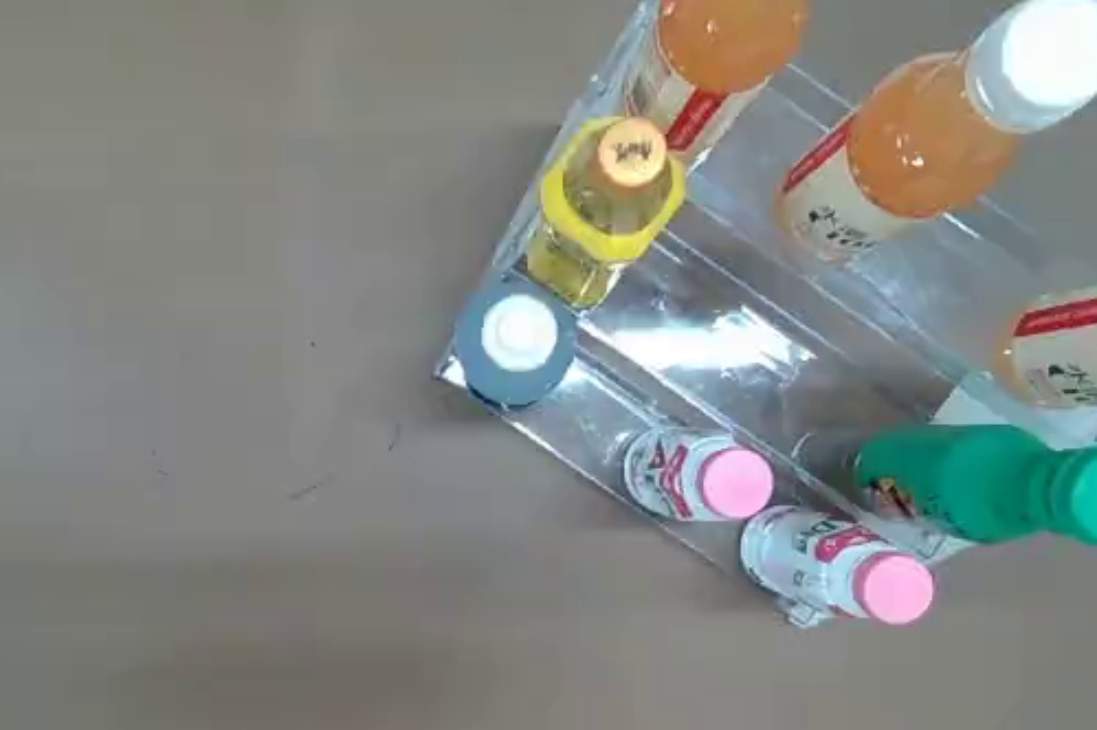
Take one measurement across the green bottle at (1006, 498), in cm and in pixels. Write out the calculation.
True size: about 5.8 cm
Endpoints: (1005, 540), (1008, 428)
Size in pixels = sqrt((1008 - 1005)^2 + (540 - 428)^2) = 112 px
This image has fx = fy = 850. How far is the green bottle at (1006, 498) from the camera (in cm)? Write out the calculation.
Depth = focal length * true size / size in pixels = 850 * 5.8 / 112 = 44.0 cm
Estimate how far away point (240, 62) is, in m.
0.657
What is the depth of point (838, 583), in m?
0.502
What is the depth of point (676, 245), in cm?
57.8
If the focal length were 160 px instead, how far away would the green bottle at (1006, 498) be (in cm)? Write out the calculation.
Depth = focal length * true size / size in pixels = 160 * 5.8 / 112 = 8.3 cm
